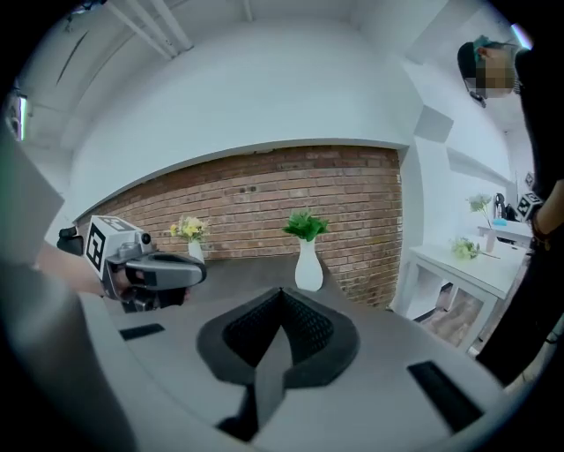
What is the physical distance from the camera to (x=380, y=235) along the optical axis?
2.696 feet

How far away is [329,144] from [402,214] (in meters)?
0.750

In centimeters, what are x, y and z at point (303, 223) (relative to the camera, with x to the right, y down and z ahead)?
(6.9, 0.1, 40.5)

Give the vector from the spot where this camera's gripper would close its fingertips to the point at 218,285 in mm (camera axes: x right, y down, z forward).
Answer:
(-283, 233, 441)

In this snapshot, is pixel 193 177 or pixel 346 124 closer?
pixel 346 124

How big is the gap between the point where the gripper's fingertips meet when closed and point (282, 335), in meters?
0.299

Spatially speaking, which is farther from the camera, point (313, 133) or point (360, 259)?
point (360, 259)

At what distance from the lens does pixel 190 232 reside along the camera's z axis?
0.638 meters

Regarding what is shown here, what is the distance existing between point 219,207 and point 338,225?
800mm

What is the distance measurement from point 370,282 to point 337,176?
83.2 centimetres

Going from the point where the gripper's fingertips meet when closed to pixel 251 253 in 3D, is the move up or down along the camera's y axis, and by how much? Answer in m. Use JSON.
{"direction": "down", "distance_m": 0.153}

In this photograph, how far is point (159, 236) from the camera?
2.966ft

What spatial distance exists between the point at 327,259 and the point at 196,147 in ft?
3.626

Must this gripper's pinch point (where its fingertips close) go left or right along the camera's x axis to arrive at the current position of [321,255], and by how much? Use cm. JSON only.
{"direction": "right", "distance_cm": 27.6}

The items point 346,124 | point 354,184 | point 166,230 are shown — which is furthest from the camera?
point 166,230

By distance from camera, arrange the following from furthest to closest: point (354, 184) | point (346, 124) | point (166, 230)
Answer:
point (166, 230) → point (354, 184) → point (346, 124)

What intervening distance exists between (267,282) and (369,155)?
39.64 inches

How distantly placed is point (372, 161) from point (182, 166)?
4.273 feet

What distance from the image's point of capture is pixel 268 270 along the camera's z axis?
2.193ft

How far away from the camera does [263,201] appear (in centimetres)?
83.2

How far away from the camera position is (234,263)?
2.611 ft

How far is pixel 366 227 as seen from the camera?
0.820 meters

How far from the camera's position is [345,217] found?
0.819 m

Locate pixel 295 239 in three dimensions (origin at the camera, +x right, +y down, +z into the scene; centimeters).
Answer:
(9.4, 10.5, 85.1)

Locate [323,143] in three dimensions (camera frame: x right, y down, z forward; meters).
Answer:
(0.255, -0.476, 0.703)

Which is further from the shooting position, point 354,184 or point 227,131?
point 354,184

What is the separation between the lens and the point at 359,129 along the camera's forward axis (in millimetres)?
614
